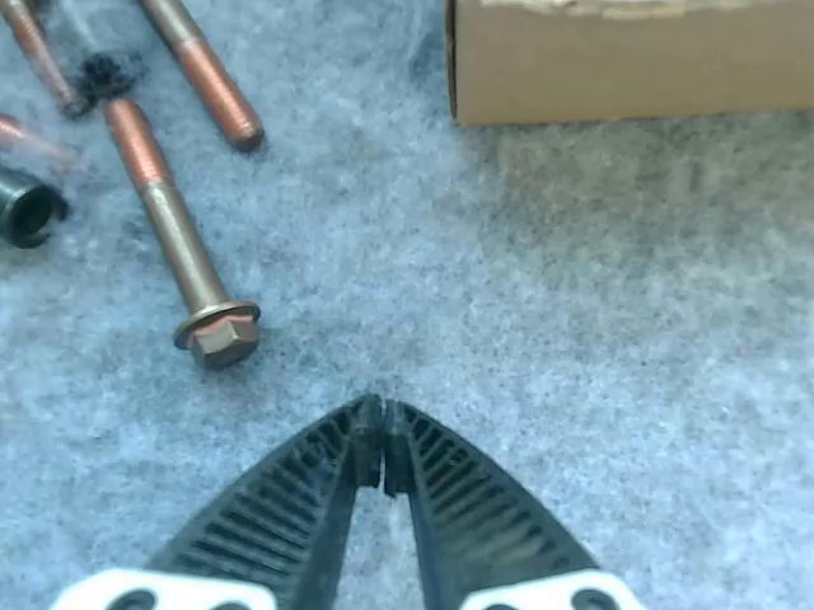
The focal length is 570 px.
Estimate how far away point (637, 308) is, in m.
0.137
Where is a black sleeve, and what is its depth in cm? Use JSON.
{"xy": [27, 210], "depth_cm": 14.0}
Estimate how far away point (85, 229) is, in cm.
14.8
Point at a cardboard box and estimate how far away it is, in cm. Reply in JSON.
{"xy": [628, 65], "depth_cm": 11.2}
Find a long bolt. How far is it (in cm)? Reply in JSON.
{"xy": [172, 228], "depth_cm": 14.0}
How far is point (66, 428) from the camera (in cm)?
14.2
